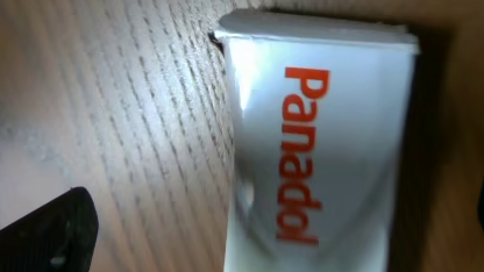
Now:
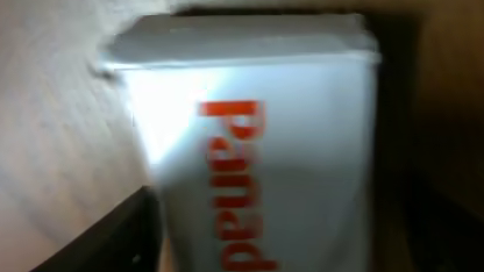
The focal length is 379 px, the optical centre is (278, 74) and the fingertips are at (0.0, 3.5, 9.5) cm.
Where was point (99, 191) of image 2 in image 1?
[161, 175]
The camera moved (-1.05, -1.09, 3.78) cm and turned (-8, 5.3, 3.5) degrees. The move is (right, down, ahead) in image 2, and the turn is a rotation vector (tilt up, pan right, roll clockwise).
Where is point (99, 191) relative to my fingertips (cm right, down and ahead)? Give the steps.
In image 1: (161, 175)
Lens distortion: small
With the camera's turn undone = (161, 175) rotated by (8, -5.3, -3.5) degrees = (130, 130)
Parallax in y = 130 - 191 = -61 px
Pixels from centre = 130 - 74 = 56 px
Depth = (focal length * move down - pixels from centre * move ahead) / parallax = (379 * (-1.09) - 56 * 3.78) / (-61) = (-413.11 - 211.68) / (-61) = -624.79 / (-61) = 10.2 cm
Right of the camera = (x - centre x) * depth / focal length = (99 - 278) * 10.2 / 379 = -4.8 cm
Down from the camera = (y - centre y) * depth / focal length = (191 - 74) * 10.2 / 379 = 3.1 cm
From the fingertips = (right, down, depth) - fingertips = (-4.8, 3.1, 10.2) - (0.0, 3.5, 9.5) = (-4.8, -0.4, 0.7) cm
If I closed now, would that point be between the fingertips? maybe
